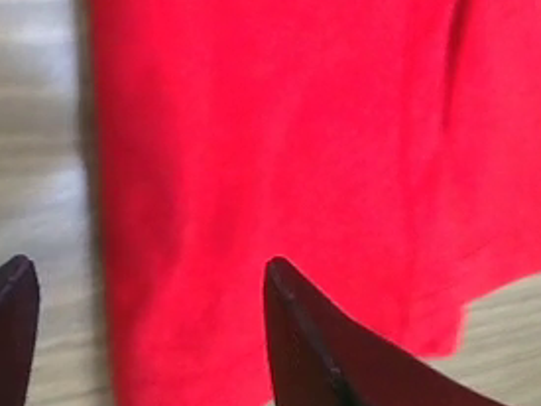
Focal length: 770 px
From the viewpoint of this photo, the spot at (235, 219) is 19 cm away.
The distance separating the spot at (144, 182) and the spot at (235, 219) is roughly 3 cm.
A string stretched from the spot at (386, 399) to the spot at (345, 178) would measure 13 cm.
